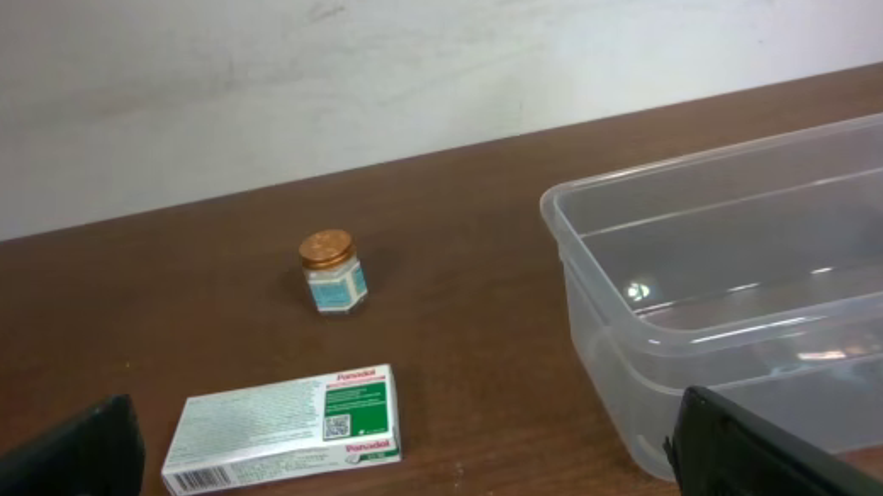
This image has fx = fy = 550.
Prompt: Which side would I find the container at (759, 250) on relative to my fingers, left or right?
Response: From the hand's current position, the container at (759, 250) is to the right.

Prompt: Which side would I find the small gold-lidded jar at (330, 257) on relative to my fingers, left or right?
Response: From the hand's current position, the small gold-lidded jar at (330, 257) is to the left.

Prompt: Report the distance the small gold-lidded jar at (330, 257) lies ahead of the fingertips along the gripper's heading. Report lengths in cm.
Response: The gripper's remaining advance to be level with the small gold-lidded jar at (330, 257) is 26.7 cm.

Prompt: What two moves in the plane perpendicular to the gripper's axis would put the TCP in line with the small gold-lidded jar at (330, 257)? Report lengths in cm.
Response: Aligning the claw with the small gold-lidded jar at (330, 257) in the gripper's own frame takes 5.8 cm to the left and 11.8 cm down.

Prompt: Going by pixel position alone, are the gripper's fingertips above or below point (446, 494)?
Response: The gripper's fingertips appear above point (446, 494) in the image.

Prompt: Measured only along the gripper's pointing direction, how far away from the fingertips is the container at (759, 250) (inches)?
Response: Looking down the gripper's axis, the fingertips are behind the container at (759, 250) by 8.3 in.

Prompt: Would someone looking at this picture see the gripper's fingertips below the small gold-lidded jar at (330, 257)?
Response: Yes.

